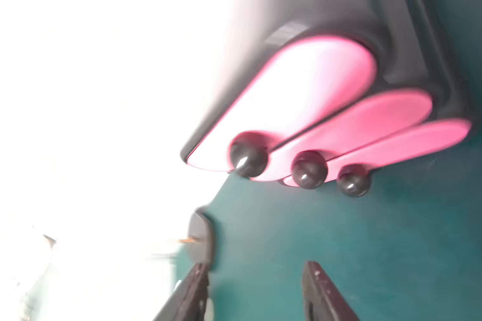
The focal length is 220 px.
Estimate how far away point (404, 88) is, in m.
0.106
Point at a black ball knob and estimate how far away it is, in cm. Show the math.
Location: (308, 169)
Edges: (291, 170), (327, 170)
Span in the image = 327 − 291 = 36 px
True span ≈ 2.7 cm
Distance = focal length × true span / span in the image = 220 × 2.7 / 36 = 16.5 cm
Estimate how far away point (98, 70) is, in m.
0.345
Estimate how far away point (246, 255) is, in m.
0.391
